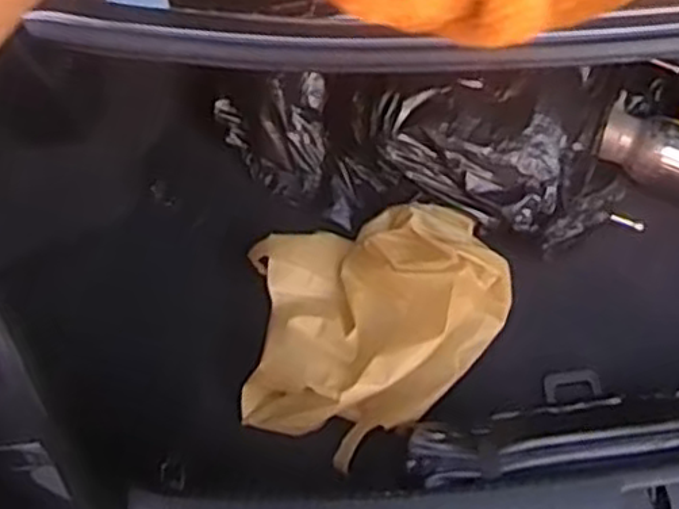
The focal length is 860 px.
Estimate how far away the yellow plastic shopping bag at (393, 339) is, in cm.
101.4
